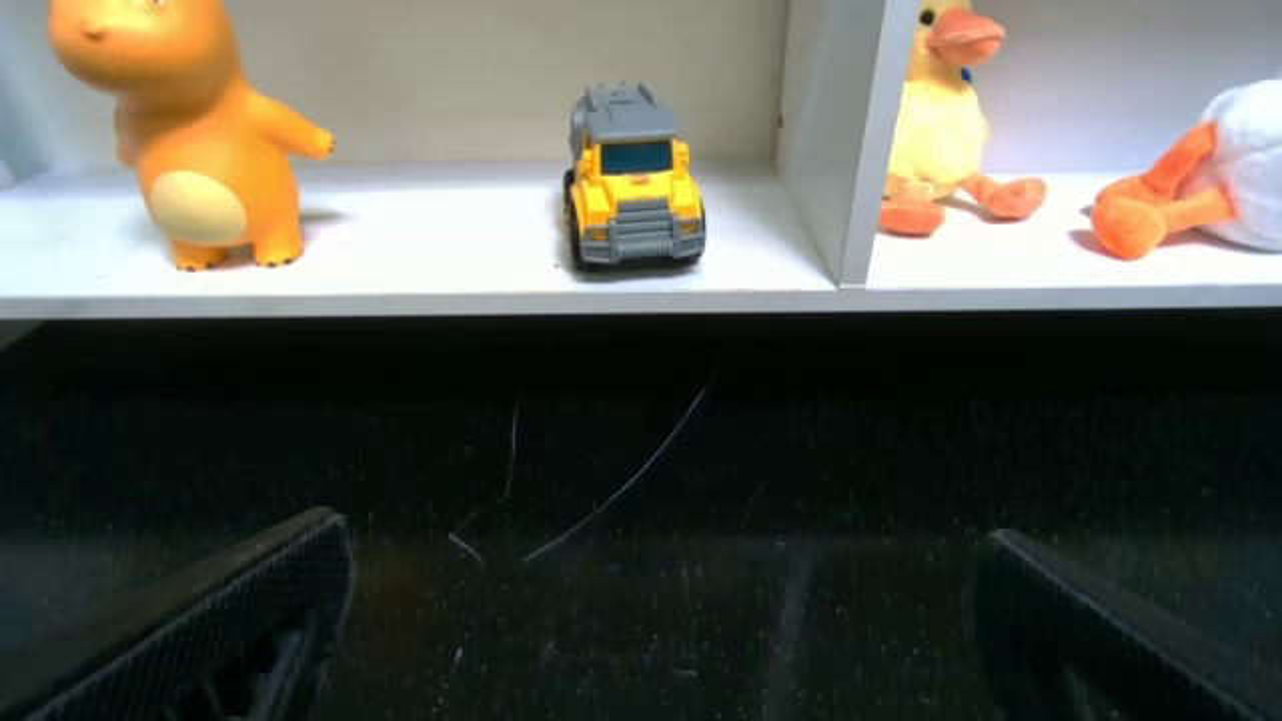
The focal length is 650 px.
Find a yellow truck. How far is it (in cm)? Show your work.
Pixel: (633, 199)
Edges: (626, 84), (636, 258)
Size in the image = √((636 - 626)² + (258 - 84)²) = 174 px
True size ≈ 8.4 cm
Depth = focal length · true size / size in the image = 650 · 8.4 / 174 = 31.4 cm
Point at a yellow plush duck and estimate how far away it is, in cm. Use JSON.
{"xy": [942, 131], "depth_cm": 32.9}
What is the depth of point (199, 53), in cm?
26.9
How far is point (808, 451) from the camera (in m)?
0.340
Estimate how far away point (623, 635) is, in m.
0.252
